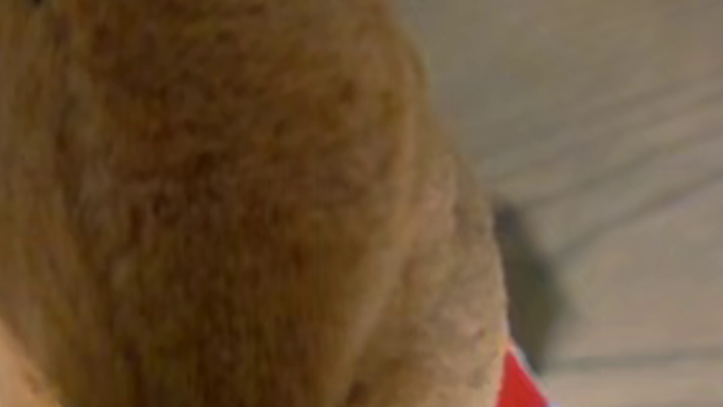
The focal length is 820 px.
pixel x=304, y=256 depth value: 7.5 centimetres
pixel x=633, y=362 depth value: 31.8 centimetres
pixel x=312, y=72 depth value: 7.8 centimetres
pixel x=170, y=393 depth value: 6.8 centimetres
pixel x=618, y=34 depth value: 25.5 centimetres
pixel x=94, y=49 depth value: 7.2 centimetres
